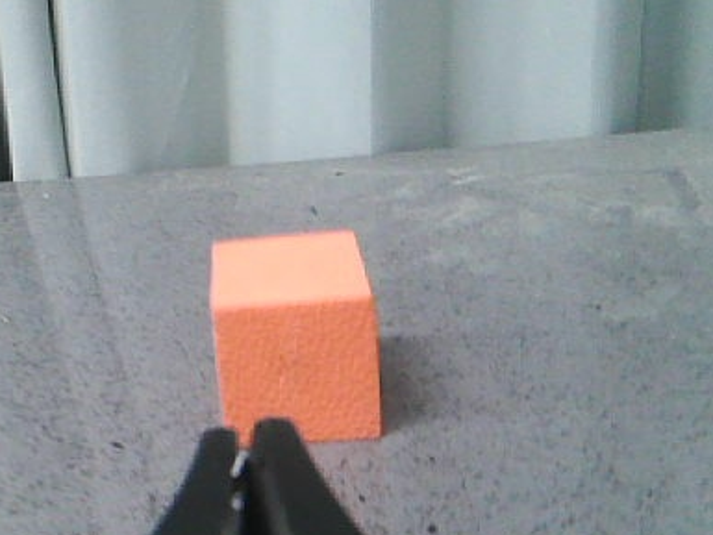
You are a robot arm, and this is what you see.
(1) You're trying to reach the orange cube near (x=293, y=310). Move left or right?
Solution: right
(2) How far ahead of the fingertips is the orange cube near (x=293, y=310), measured along the gripper's pointing direction? In cm, please. Digits only.
Solution: 19.5
